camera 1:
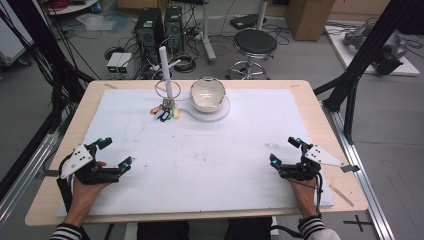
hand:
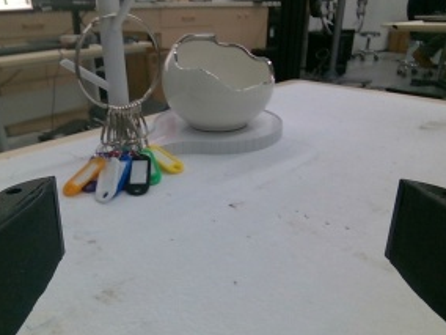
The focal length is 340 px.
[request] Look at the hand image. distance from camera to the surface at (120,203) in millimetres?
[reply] Approximately 278 millimetres
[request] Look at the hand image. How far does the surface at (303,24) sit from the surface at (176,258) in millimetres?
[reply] Approximately 2044 millimetres
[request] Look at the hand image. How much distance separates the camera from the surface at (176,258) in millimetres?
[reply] Approximately 214 millimetres
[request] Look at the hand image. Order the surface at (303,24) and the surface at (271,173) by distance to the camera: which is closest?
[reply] The surface at (271,173)
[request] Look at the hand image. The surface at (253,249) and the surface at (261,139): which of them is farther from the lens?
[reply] The surface at (261,139)
